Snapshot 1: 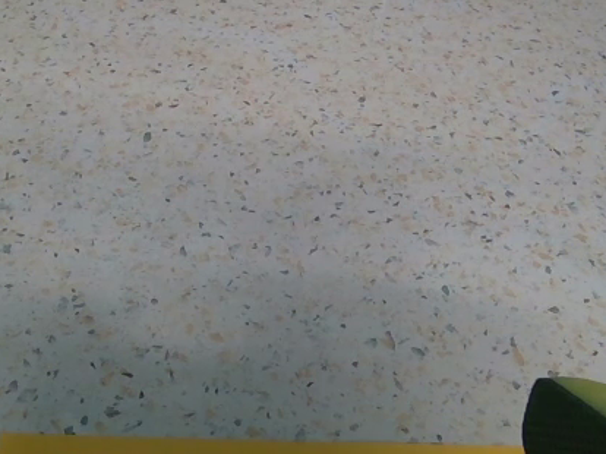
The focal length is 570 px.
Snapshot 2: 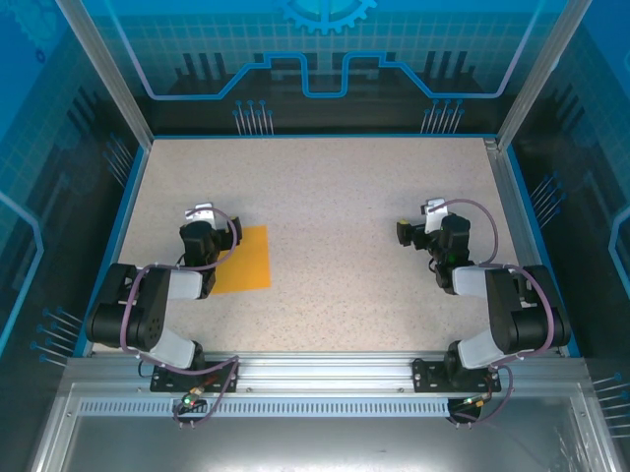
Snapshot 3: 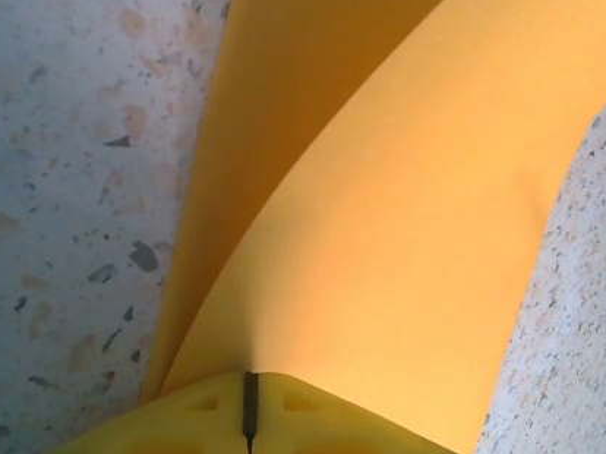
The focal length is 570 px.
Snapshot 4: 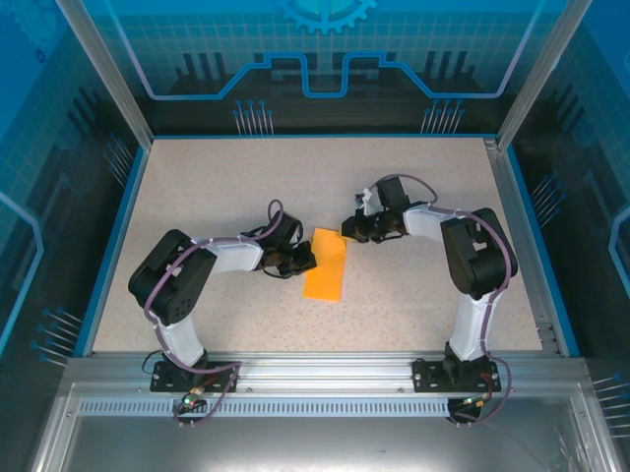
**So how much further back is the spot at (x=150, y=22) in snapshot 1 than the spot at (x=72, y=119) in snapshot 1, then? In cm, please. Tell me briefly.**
4.6 centimetres, approximately.

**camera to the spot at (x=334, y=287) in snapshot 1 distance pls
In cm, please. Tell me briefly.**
Approximately 19.6 centimetres.

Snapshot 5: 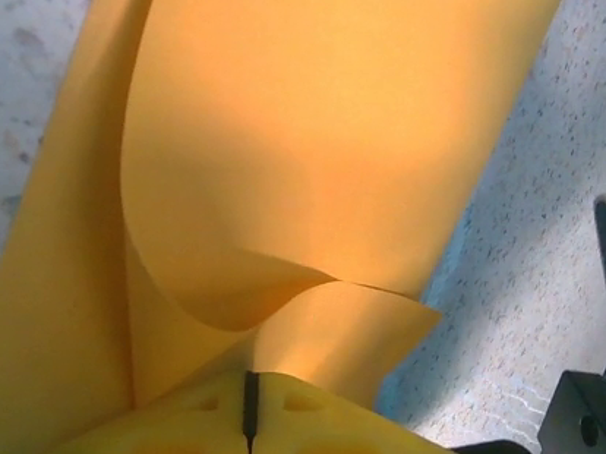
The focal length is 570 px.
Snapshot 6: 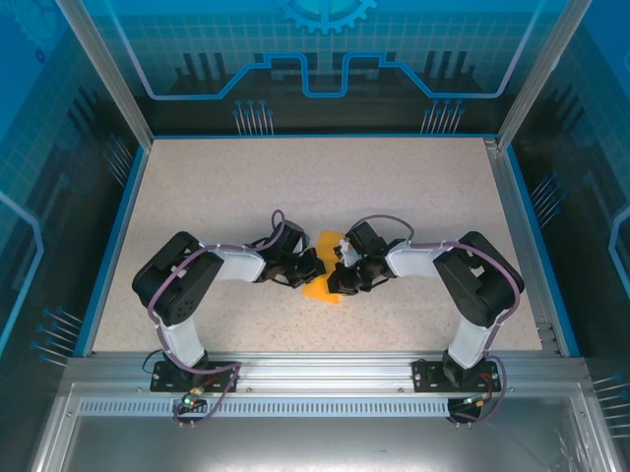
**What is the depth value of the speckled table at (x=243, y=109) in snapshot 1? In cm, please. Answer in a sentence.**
It's about 24.3 centimetres away.

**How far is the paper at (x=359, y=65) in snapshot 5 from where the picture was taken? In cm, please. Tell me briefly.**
Close to 8.4 centimetres.

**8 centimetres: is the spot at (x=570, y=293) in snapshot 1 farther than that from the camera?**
yes

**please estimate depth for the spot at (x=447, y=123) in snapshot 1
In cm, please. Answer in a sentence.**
The camera is 25.3 centimetres from the spot at (x=447, y=123) in snapshot 1.

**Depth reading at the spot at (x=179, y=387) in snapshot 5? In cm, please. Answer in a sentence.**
The depth is 8.2 centimetres.

